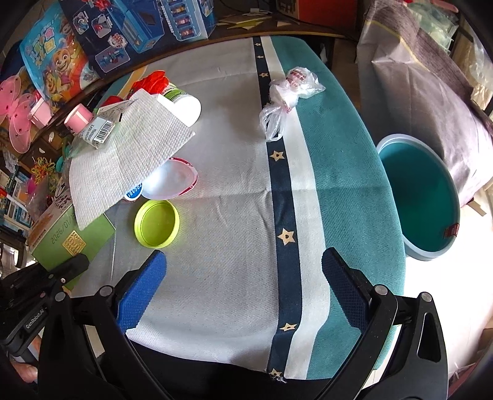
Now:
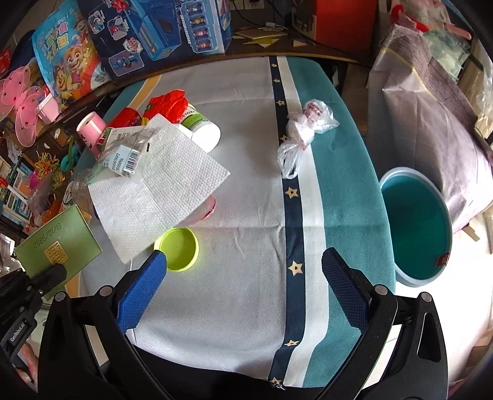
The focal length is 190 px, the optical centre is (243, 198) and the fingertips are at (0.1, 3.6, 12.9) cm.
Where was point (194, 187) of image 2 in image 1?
[157, 151]
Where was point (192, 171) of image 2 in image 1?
[159, 136]
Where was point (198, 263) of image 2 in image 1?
[178, 238]
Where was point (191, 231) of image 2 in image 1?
[172, 205]
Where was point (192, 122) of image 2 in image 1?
[171, 96]
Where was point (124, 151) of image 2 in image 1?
[99, 123]
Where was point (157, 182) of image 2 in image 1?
[126, 150]
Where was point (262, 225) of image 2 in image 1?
[246, 191]
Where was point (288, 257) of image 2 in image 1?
[276, 224]
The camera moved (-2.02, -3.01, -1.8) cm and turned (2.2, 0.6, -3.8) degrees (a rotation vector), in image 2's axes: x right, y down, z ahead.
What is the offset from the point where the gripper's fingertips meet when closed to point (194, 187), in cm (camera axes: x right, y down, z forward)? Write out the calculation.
Match in image 1: (157, 151)
Lens distortion: too large to triangulate
Estimated depth ≈ 16.5 cm
Right of the camera ≈ -4.4 cm
Down from the camera ≈ -0.9 cm
Offset = (right, down, depth) - fingertips = (-4.4, -0.9, 16.5) - (0.1, 3.6, 12.9) = (-4.5, -4.5, 3.6) cm
Would the fingertips close on that exact spot? no
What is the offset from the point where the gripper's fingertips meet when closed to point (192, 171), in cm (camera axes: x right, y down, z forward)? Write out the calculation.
Match in image 1: (159, 136)
Lens distortion: too large to triangulate
Estimated depth ≈ 17.1 cm
Right of the camera ≈ -4.8 cm
Down from the camera ≈ -2.5 cm
Offset = (right, down, depth) - fingertips = (-4.8, -2.5, 17.1) - (0.1, 3.6, 12.9) = (-4.9, -6.1, 4.2) cm
Would the fingertips close on that exact spot? no
